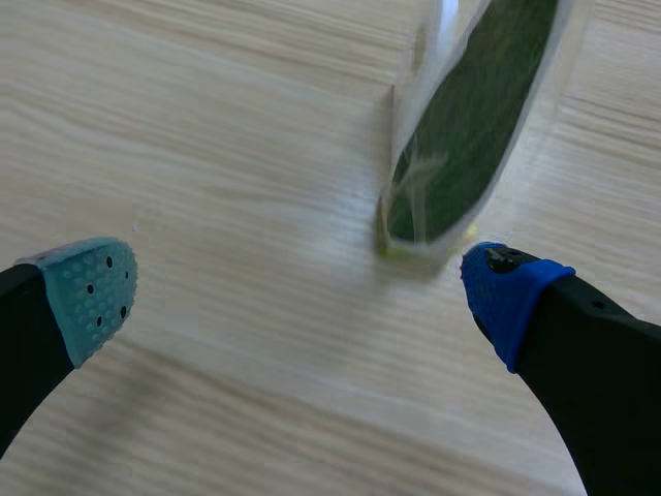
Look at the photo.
Between the green leaf card at pixel [470, 115] and the point at [432, 219], what's closest to the camera? Reply in plain English.
Of the green leaf card at pixel [470, 115] and the point at [432, 219], the camera is closer to the green leaf card at pixel [470, 115].

Could you work out the distance between the green leaf card at pixel [470, 115] and the point at [323, 70]? Reply in plain English.
distance from the green leaf card at pixel [470, 115] to the point at [323, 70] is roughly 149 millimeters

What is the depth separation between the point at [494, 249] and the point at [122, 358], the farther of the two? Reply in plain English.
The additional distance from the camera to the point at [122, 358], beyond the point at [494, 249], is 85 millimeters.

Say the depth of the point at [442, 428]. Reply in plain English.
From the lens, the point at [442, 428] is about 184 millimeters away.

How far away does the point at [224, 241] sit from the point where this was shot? Reply in plain English.
The camera sees the point at [224, 241] at a depth of 204 millimeters.

